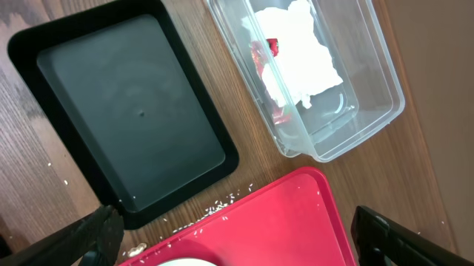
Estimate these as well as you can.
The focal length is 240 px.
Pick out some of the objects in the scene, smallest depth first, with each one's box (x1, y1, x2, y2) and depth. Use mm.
- black tray: [8, 0, 238, 229], 334 mm
- red wrapper: [252, 38, 290, 125], 399 mm
- white crumpled tissue: [242, 0, 343, 109], 405 mm
- clear plastic container: [208, 0, 405, 163], 417 mm
- red tray: [121, 167, 356, 266], 426 mm

